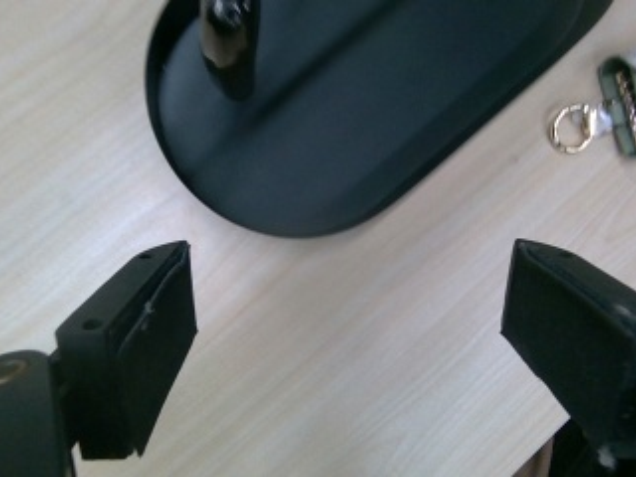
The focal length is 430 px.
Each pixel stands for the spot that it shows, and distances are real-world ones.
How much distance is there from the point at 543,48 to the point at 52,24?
282 mm

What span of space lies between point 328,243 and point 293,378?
8.1 centimetres

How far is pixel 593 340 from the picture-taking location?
7.2 cm

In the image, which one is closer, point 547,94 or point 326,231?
point 326,231

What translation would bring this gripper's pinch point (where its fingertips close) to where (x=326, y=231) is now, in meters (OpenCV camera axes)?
(-0.002, -0.011, 0.130)

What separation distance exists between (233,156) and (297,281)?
79 millimetres

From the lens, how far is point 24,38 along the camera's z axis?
0.727ft

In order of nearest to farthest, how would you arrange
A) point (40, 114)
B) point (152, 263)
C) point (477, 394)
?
point (152, 263)
point (40, 114)
point (477, 394)

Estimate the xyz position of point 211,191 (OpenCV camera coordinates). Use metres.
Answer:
(-0.059, -0.026, 0.239)

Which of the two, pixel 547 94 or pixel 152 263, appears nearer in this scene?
pixel 152 263

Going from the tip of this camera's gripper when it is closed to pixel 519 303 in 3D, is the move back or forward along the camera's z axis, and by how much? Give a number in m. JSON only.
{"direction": "back", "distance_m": 0.021}

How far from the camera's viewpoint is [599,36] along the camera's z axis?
0.900 feet

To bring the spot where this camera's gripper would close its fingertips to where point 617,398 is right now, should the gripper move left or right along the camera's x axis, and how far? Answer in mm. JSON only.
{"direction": "right", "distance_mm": 39}

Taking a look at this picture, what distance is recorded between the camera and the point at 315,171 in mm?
248

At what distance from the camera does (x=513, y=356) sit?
0.27m

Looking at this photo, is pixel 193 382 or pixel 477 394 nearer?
pixel 193 382

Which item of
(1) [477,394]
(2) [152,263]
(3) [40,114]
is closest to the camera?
(2) [152,263]

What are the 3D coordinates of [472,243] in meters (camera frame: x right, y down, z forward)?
(0.093, 0.003, 0.264)

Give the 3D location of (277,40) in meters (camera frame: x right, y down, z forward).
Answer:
(-0.023, -0.111, 0.242)

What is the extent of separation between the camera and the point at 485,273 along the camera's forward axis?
0.871 feet

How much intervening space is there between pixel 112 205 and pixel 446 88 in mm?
202

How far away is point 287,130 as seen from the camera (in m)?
0.24

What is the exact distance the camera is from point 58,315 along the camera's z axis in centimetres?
22.7

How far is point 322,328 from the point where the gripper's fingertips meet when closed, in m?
0.14

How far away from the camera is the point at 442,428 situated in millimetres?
263

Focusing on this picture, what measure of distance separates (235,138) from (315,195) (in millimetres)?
55

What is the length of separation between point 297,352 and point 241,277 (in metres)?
0.05
